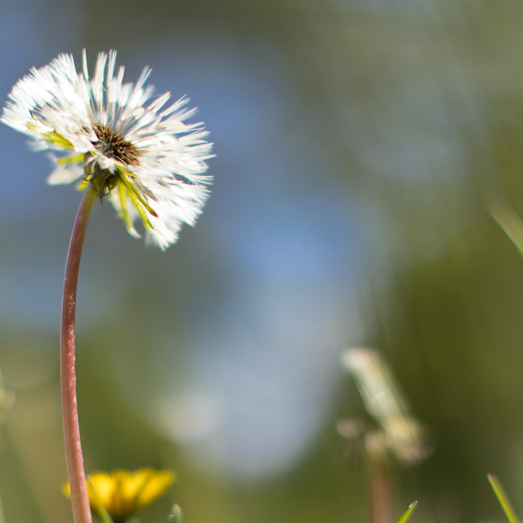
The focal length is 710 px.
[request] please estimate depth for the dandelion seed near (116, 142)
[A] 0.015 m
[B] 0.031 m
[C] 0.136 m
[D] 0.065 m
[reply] [C]
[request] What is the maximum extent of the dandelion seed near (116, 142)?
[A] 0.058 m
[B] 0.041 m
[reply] [B]
